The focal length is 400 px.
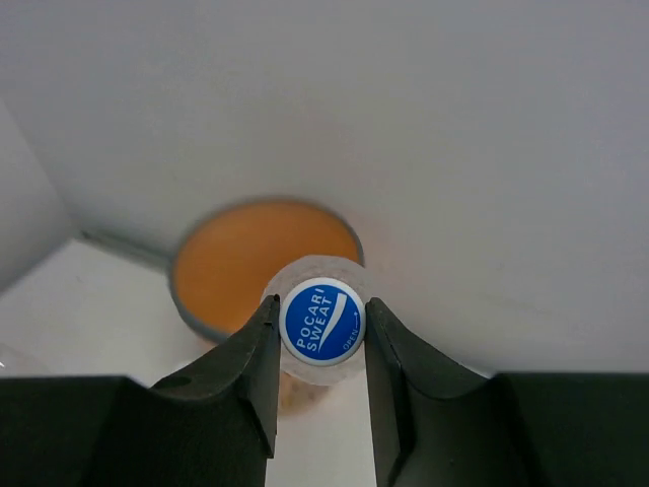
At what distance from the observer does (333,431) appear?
588 millimetres

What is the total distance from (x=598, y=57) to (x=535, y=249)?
0.231 meters

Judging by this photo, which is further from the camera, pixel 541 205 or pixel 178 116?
pixel 178 116

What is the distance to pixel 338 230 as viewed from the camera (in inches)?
21.71

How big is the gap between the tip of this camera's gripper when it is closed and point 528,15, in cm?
36.3

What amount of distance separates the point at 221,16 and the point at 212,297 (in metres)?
0.350

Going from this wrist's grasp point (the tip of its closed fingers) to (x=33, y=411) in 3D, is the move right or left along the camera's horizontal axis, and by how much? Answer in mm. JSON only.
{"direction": "left", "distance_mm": 22}

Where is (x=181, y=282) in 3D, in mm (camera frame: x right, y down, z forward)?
(-186, 42, 490)

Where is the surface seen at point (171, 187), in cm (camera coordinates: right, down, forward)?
(-29.0, -11.1, 72.1)

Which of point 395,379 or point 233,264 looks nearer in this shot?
point 395,379

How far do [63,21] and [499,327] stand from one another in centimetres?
79.7

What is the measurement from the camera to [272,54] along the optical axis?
1.574 ft

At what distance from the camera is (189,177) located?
684 millimetres

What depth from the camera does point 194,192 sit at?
0.704 metres

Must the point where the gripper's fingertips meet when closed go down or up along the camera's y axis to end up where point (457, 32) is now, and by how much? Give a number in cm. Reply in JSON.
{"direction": "up", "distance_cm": 23.4}

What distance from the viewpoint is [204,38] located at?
50.1 cm

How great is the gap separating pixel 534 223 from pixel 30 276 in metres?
0.912

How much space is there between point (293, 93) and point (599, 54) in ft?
1.071

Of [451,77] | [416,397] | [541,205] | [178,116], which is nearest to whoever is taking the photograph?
[416,397]

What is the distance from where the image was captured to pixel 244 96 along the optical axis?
53.4 centimetres

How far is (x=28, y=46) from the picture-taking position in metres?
0.639

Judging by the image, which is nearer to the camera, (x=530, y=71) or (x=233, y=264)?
(x=530, y=71)

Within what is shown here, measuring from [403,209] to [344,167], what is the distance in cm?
9.9

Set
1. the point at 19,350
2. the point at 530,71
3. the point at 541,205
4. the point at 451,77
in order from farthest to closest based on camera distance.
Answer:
the point at 19,350, the point at 541,205, the point at 451,77, the point at 530,71

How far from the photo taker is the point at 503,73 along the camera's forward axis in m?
0.396

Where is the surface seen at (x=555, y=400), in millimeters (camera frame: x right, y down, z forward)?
(19, 13, 33)

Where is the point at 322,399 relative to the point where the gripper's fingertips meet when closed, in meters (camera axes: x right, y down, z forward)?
(-0.011, 0.214, 0.473)
